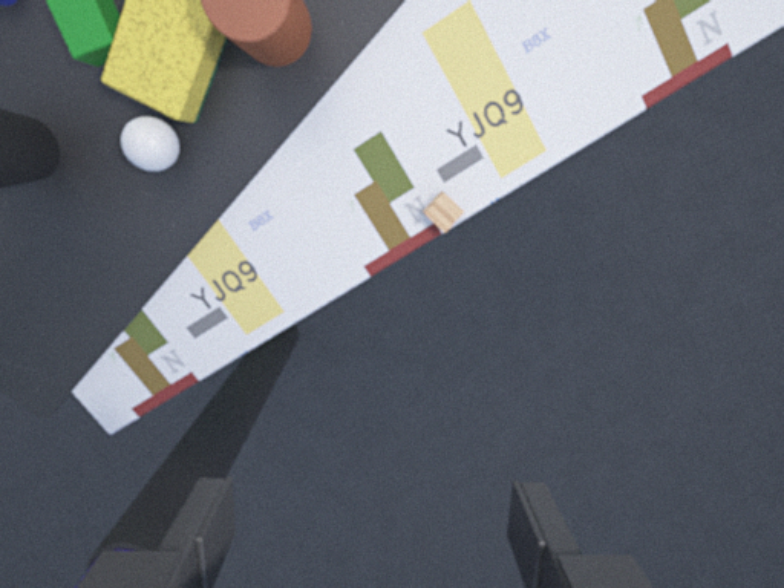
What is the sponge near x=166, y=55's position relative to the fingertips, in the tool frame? 0.160 meters left, 0.183 meters up, 0.273 meters forward.
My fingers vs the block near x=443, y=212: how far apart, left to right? 0.056 meters right.
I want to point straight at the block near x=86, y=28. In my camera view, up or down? Up.
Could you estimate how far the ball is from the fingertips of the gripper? About 0.347 meters.
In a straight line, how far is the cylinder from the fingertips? About 0.304 meters.
